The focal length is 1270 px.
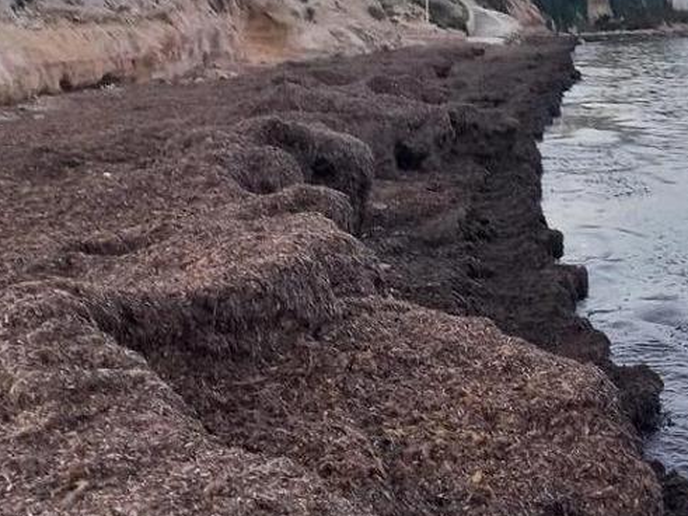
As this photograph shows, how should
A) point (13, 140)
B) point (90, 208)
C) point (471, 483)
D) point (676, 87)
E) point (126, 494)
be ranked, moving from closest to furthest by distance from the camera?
point (126, 494), point (471, 483), point (90, 208), point (13, 140), point (676, 87)

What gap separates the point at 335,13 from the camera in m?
43.0

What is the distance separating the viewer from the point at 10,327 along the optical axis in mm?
4540

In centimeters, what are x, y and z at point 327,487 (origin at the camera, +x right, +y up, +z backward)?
(-5, -75, -415)

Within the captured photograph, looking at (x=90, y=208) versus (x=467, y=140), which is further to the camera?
(x=467, y=140)

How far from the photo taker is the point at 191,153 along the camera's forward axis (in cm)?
988

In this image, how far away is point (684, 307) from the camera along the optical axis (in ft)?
34.3

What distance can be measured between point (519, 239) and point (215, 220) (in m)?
4.82

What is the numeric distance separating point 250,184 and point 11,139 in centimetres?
485

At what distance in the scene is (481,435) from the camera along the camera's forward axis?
190 inches

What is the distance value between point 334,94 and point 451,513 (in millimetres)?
12908

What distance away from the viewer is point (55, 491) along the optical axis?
12.4 feet

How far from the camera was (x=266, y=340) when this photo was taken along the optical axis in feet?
17.5

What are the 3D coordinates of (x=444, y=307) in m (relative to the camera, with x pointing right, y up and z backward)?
(0.58, -0.29, -7.31)

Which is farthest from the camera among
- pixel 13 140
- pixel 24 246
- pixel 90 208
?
pixel 13 140

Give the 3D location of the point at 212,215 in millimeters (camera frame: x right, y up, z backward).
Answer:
(-736, 240, -7334)

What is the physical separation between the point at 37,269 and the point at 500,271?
457 centimetres

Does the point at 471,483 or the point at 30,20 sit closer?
the point at 471,483

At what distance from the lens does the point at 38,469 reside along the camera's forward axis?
3894 mm

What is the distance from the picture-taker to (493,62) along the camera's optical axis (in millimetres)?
38083

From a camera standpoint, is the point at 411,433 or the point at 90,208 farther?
the point at 90,208

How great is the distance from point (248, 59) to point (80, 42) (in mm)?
10335

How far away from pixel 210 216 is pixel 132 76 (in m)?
17.3
